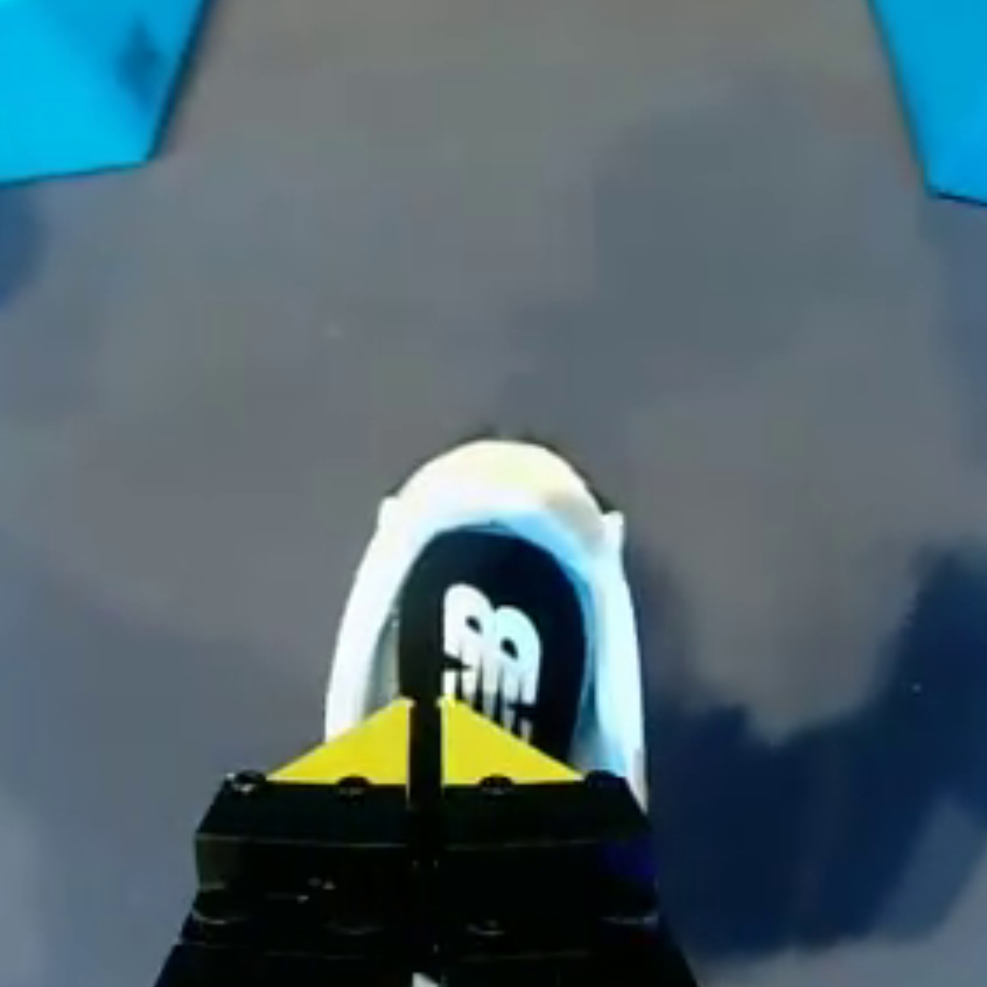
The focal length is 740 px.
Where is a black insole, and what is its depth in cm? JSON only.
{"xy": [491, 631], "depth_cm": 18.9}
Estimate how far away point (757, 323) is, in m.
0.298
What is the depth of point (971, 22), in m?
0.232
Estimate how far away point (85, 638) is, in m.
0.299
